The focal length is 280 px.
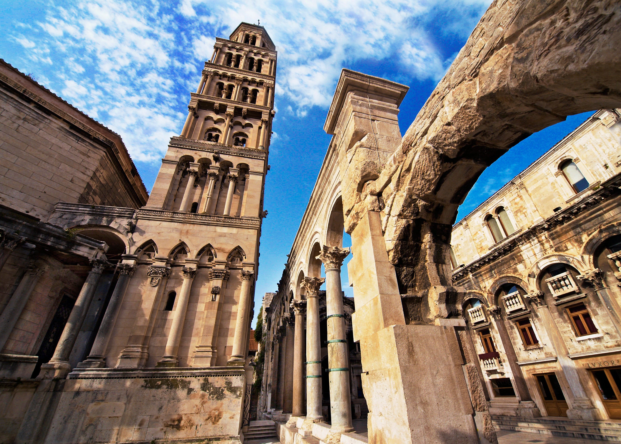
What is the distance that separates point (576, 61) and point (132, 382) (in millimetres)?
12004

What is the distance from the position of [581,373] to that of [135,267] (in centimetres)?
1864

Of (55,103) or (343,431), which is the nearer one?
(343,431)

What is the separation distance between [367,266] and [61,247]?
440 inches

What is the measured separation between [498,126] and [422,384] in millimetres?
2825

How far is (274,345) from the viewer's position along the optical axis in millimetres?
17141

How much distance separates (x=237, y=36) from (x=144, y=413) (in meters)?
28.2

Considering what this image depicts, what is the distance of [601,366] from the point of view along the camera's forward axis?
11.0 metres

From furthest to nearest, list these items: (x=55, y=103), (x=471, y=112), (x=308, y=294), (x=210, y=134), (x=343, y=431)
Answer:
(x=210, y=134)
(x=55, y=103)
(x=308, y=294)
(x=343, y=431)
(x=471, y=112)

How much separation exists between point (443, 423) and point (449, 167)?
2.84 meters

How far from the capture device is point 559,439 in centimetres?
973

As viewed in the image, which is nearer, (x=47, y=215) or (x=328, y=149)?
(x=328, y=149)

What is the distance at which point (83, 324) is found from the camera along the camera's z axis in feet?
32.9

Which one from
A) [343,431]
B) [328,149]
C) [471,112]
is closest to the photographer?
[471,112]

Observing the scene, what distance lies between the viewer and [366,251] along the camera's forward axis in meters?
4.19

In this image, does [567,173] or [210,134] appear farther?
[210,134]

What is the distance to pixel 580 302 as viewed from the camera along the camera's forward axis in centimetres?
1203

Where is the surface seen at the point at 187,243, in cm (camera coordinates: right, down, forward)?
(-521, 89, 1191)

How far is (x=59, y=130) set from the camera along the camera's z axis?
1295 centimetres

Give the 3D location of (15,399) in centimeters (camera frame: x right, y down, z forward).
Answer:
(-835, 503, 798)

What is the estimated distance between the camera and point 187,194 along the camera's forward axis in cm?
1391

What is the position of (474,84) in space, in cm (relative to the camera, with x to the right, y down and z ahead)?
(160, -134, 274)

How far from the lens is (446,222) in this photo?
4.05 m
